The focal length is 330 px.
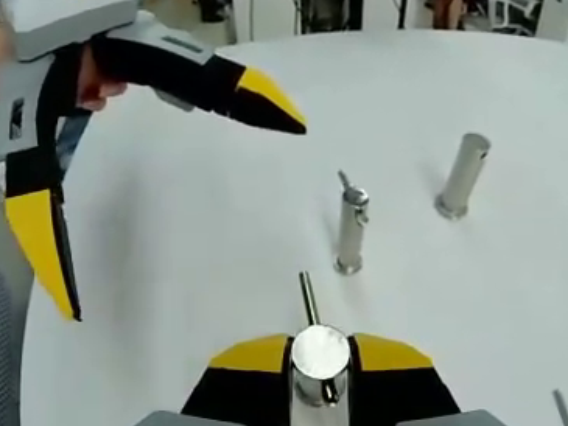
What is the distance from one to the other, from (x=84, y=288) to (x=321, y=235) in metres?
0.17

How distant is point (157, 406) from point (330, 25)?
257.2 centimetres

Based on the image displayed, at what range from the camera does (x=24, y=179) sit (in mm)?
94

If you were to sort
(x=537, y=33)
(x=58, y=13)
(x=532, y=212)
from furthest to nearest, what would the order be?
1. (x=537, y=33)
2. (x=532, y=212)
3. (x=58, y=13)

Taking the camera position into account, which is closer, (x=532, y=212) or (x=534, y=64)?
(x=532, y=212)

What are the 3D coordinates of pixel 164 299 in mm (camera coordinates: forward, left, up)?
(195, 76, -55)

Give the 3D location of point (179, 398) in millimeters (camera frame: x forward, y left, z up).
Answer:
(153, 58, -102)

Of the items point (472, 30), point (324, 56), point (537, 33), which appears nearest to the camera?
point (324, 56)

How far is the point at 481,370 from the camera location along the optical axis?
5.78 inches

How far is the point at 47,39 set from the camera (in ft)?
0.37

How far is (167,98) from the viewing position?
0.19 m

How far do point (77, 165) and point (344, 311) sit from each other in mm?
294

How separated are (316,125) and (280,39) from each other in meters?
0.25

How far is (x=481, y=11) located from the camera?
5.415 feet

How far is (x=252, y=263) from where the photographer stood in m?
0.21

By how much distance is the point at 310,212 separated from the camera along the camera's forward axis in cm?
23.4

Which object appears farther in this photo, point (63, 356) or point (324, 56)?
point (324, 56)

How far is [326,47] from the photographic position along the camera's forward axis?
43.4cm

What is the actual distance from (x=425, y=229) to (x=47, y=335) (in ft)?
0.91

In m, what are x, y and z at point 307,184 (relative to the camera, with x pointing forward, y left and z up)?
(0.253, -0.018, 0.022)

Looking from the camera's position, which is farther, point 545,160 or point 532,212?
point 545,160

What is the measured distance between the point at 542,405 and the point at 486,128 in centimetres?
27.1

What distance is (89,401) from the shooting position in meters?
0.15
